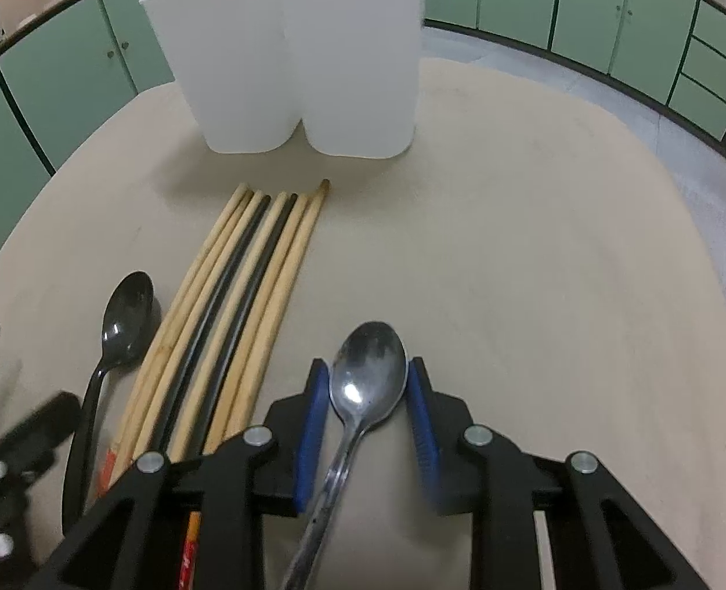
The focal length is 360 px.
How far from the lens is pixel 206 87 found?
17.0cm

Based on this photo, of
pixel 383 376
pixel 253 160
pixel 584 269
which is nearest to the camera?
pixel 383 376

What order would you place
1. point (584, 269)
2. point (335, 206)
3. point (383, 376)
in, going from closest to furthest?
1. point (383, 376)
2. point (584, 269)
3. point (335, 206)

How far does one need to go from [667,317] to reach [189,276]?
24.4 cm

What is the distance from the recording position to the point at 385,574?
3.66 inches

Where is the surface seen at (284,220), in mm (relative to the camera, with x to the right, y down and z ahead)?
(-41, -39, 179)

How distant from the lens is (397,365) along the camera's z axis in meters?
0.126

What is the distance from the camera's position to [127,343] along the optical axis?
0.445 ft

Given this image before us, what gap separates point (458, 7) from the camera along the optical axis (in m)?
1.583

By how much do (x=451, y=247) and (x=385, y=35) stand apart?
0.108 meters

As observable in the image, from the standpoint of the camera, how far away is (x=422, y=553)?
0.315 feet

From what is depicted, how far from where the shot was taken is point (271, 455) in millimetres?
76

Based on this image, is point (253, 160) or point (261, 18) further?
point (253, 160)

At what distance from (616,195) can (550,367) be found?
0.435ft

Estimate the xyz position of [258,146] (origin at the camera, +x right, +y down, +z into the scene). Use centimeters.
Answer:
(-6.9, -9.7, 21.2)

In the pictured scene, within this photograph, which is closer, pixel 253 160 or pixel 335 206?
pixel 335 206

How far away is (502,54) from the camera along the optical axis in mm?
1493

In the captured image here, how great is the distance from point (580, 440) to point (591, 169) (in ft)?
0.566

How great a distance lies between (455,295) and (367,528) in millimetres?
99

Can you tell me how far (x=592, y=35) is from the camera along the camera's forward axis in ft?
3.859

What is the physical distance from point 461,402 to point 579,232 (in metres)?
0.125

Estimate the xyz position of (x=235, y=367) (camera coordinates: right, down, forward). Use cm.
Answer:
(-5.2, 3.0, 13.7)
